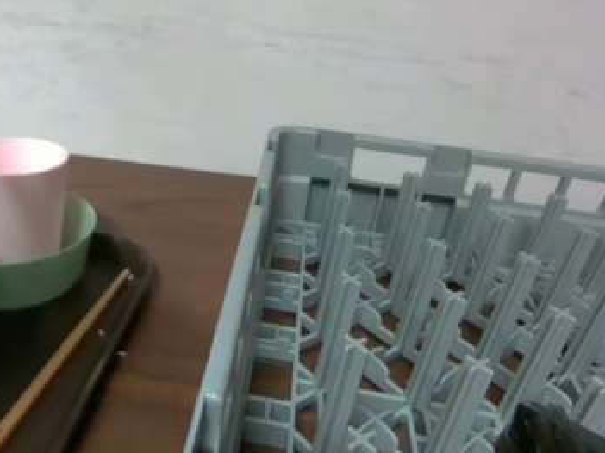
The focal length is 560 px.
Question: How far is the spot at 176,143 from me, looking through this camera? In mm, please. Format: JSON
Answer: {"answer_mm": 597}

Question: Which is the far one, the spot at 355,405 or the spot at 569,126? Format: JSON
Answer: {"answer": "spot at 569,126"}

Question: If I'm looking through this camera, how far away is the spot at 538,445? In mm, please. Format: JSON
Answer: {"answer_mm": 85}

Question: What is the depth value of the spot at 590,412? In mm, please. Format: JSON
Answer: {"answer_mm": 252}

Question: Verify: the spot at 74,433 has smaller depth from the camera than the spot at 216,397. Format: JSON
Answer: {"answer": false}

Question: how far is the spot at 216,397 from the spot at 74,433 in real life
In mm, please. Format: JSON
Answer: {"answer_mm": 131}

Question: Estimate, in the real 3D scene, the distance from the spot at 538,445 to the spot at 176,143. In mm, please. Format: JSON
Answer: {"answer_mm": 553}

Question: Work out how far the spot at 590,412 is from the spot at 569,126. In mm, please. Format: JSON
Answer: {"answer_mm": 411}

